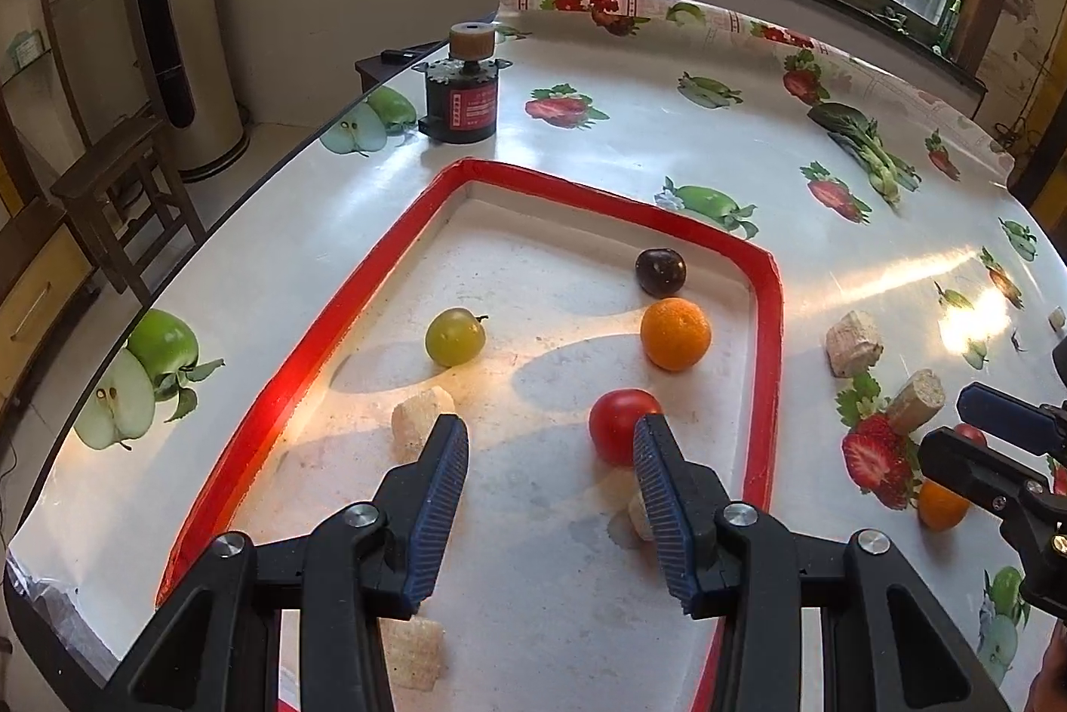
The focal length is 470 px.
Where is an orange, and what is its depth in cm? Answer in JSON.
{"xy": [675, 330], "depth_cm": 21.0}
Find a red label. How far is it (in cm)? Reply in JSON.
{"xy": [474, 108], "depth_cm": 32.5}
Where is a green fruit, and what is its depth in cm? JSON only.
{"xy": [164, 343], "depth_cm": 18.7}
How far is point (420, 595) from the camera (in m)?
0.069
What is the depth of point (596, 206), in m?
0.274
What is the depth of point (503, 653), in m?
0.139
